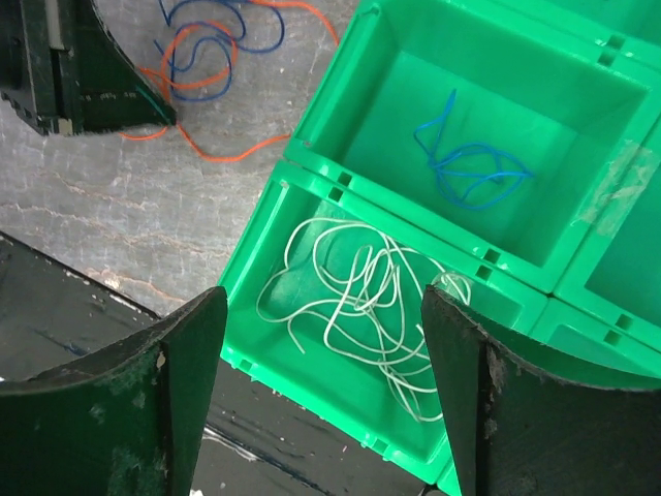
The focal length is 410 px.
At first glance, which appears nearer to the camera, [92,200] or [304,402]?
[304,402]

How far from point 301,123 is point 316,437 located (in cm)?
23.2

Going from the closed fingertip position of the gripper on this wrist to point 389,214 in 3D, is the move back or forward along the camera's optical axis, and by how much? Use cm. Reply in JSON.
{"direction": "forward", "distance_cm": 6.8}

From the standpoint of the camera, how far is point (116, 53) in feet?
0.83

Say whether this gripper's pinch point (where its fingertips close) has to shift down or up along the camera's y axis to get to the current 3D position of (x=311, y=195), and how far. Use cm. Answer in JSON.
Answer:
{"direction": "up", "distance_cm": 5.5}

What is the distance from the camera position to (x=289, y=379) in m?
0.23

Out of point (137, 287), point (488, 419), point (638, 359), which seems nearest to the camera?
point (488, 419)

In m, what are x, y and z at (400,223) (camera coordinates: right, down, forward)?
(0.038, -0.013, 0.216)

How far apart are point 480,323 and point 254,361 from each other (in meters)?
0.16

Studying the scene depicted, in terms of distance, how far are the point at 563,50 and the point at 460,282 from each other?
14.6 centimetres

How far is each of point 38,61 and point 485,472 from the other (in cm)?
26.7

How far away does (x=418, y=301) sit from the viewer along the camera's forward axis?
0.29 meters

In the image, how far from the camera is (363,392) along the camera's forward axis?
262mm

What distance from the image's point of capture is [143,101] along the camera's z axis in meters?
0.28

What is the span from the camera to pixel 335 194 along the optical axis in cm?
22.4

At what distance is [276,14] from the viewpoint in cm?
30.7

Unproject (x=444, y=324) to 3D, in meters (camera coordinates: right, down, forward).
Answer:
(0.036, 0.023, 0.124)

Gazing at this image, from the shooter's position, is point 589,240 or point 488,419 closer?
point 488,419

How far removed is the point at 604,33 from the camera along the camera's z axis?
19.6 cm

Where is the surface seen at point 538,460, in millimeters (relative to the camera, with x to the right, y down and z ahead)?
(37, 37, 70)

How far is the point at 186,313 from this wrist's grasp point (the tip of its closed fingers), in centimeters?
5.1

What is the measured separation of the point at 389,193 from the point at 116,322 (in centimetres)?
25.9

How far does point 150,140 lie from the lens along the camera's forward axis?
12.92 inches

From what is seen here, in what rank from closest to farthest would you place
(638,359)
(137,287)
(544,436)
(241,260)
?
(544,436)
(638,359)
(241,260)
(137,287)

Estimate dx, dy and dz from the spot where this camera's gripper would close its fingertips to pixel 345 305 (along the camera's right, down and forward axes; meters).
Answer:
(0.015, 0.023, 0.148)

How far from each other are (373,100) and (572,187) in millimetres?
144
